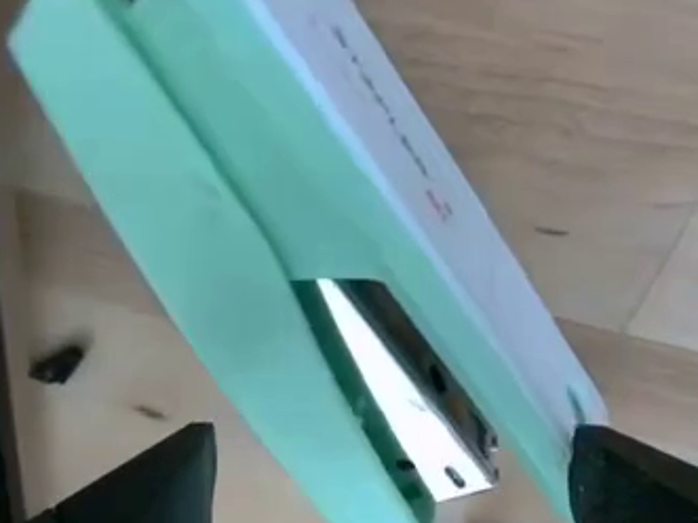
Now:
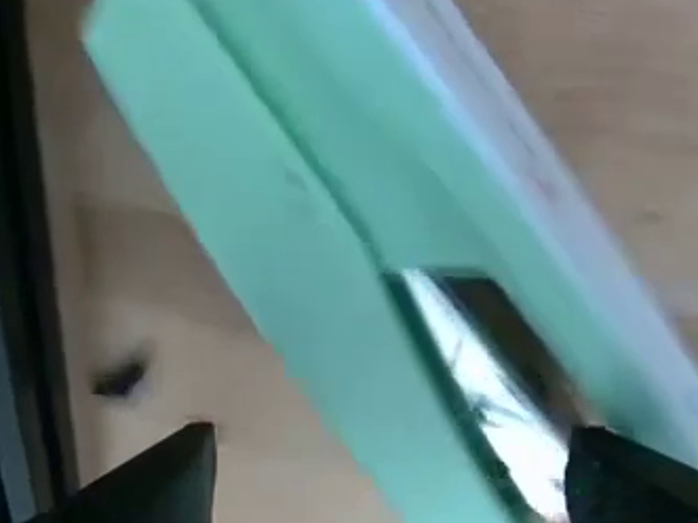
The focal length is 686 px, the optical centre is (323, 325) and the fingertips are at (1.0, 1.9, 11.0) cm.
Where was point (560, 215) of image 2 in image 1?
[451, 234]
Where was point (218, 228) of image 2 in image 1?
[140, 233]
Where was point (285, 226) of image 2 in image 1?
[202, 232]
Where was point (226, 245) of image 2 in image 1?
[148, 250]
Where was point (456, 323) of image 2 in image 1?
[362, 328]
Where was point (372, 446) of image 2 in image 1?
[281, 438]
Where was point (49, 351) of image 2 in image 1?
out of view
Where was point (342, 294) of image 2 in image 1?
[254, 299]
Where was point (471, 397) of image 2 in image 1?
[377, 396]
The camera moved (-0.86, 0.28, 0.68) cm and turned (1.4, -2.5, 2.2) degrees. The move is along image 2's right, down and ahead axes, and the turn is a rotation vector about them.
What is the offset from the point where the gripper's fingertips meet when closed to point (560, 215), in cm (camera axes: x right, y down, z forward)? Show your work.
Match in image 1: (451, 234)
Lens distortion: small
With the camera's turn undone = (451, 234) rotated by (-1.4, 2.5, -2.2) degrees = (478, 245)
Disparity in x = 478 - 560 = -82 px
Pixels from centre = 478 - 323 = 155 px
Depth = (focal length · move right - pixels from centre · move ahead) / disparity = (686 · (-0.86) - 155 · 0.68) / (-82) = (-589.96 - 105.4) / (-82) = -695.36 / (-82) = 8.5 cm
Right of the camera = (x - centre x) · depth / focal length = (560 - 323) · 8.5 / 686 = 2.9 cm
Down from the camera = (y - centre y) · depth / focal length = (215 - 325) · 8.5 / 686 = -1.4 cm
From the fingertips = (right, down, depth) - fingertips = (2.9, -1.4, 8.5) - (1.0, 1.9, 11.0) = (1.9, -3.3, -2.5) cm
If I closed now, would that point be between the fingertips? no
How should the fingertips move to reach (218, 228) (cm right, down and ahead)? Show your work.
Match in image 1: (140, 233)
Lens distortion: small
With the camera's turn undone = (140, 233) rotated by (-1.4, 2.5, -2.2) degrees = (169, 257)
Disparity in x = 169 - 218 = -49 px
Pixels from centre = 169 - 323 = -154 px
Depth = (focal length · move right - pixels from centre · move ahead) / disparity = (686 · (-0.86) - (-154) · 0.68) / (-49) = (-589.96 - (-104.72)) / (-49) = -485.24 / (-49) = 9.9 cm
Right of the camera = (x - centre x) · depth / focal length = (218 - 323) · 9.9 / 686 = -1.5 cm
Down from the camera = (y - centre y) · depth / focal length = (228 - 325) · 9.9 / 686 = -1.4 cm
From the fingertips = (right, down, depth) - fingertips = (-1.5, -1.4, 9.9) - (1.0, 1.9, 11.0) = (-2.5, -3.3, -1.1) cm
If I closed now, would that point be between the fingertips? no
